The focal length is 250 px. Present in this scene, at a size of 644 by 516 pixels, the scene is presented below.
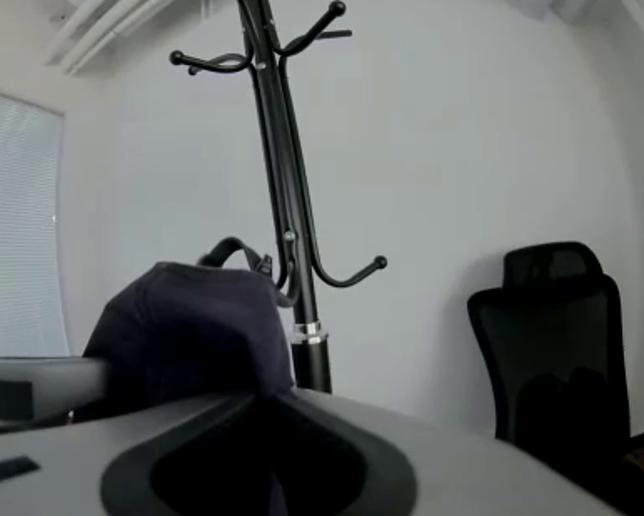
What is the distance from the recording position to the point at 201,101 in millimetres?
1071

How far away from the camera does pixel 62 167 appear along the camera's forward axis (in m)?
1.053

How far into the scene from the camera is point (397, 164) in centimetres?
88.2

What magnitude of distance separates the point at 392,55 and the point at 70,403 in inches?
49.26

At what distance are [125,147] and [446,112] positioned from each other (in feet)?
5.501

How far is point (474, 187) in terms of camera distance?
32.56 inches

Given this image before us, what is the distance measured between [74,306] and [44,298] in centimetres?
19.6

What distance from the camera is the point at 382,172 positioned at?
2.929 feet

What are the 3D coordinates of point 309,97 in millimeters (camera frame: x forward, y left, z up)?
(945, 26, 655)

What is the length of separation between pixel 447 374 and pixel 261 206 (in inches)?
37.53

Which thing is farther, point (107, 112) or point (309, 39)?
point (107, 112)

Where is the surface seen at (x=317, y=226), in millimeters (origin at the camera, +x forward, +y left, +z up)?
(949, 14, 119)

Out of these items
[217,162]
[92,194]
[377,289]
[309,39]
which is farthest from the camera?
[92,194]

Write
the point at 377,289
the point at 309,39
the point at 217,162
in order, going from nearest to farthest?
1. the point at 309,39
2. the point at 377,289
3. the point at 217,162

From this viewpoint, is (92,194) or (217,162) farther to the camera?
(92,194)

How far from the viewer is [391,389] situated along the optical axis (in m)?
0.889

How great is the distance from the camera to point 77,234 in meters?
1.122

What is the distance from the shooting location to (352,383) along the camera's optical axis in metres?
0.927

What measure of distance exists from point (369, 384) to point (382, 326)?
23.3 centimetres

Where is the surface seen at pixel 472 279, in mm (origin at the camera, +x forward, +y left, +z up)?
(832, -514, -70)

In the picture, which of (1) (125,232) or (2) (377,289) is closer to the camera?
(2) (377,289)

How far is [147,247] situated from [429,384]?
1.426 metres

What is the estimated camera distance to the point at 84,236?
45.60 inches
